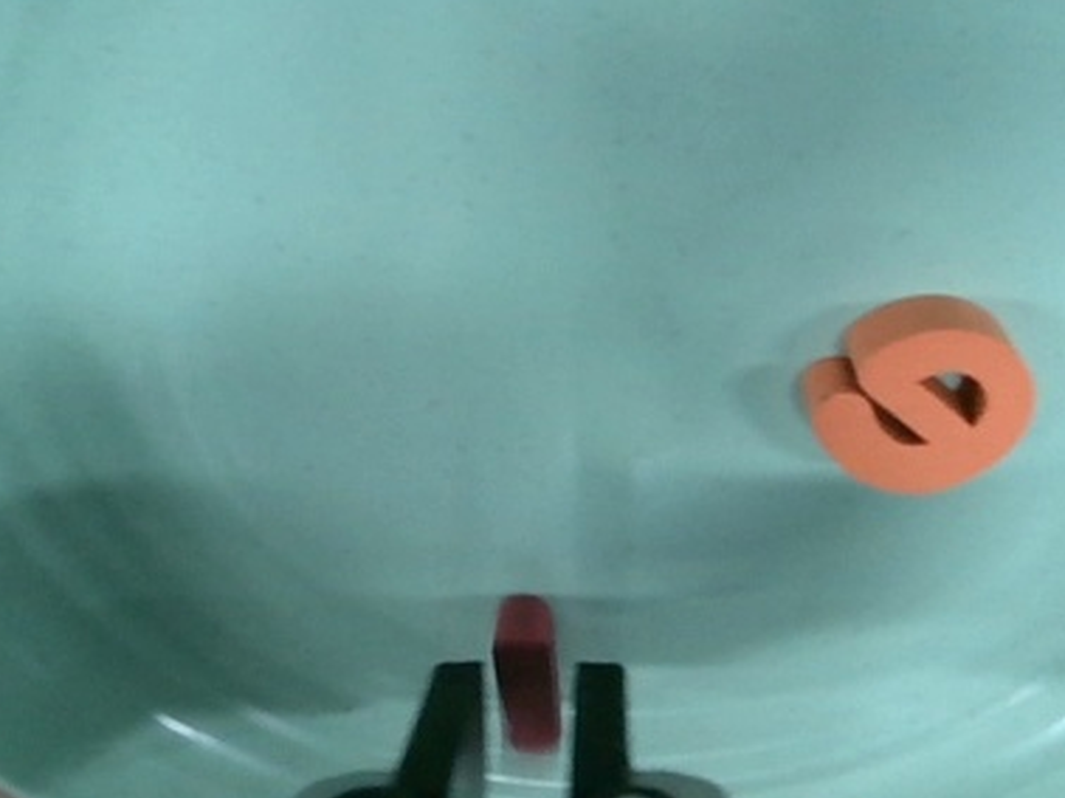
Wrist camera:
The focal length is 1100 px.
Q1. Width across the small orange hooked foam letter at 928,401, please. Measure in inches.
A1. approx. 1.0 in

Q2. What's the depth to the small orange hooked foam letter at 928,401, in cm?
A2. approx. 13.0 cm

